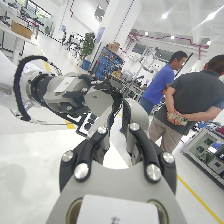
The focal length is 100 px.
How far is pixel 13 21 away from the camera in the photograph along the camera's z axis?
169.4 cm

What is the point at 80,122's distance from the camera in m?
0.240

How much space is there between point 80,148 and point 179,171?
2567 mm

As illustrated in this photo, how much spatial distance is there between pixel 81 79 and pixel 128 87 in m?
4.211

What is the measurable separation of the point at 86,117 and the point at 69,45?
7430 millimetres

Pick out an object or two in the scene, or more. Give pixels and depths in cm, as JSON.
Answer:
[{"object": "potted plant", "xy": [88, 42], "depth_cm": 471.9}, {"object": "white pillar", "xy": [110, 21], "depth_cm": 412.3}, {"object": "framed equipment cart", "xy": [214, 152], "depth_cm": 244.5}]

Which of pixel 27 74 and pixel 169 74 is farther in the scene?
pixel 169 74

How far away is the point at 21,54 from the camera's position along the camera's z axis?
2.542m

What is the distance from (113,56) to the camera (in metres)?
4.725

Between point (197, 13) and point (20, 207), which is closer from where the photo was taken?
point (20, 207)

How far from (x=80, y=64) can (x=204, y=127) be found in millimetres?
6081

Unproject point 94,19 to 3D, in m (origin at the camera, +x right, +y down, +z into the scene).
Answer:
(-1.106, -5.945, 5.669)

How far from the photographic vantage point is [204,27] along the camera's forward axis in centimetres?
285.1

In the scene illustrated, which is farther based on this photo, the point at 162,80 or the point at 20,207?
the point at 162,80

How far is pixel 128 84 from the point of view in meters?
4.197

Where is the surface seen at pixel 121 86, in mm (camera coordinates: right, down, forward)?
(459, -1207, 4326)

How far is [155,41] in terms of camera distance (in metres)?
5.246

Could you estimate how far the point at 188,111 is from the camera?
0.935 metres
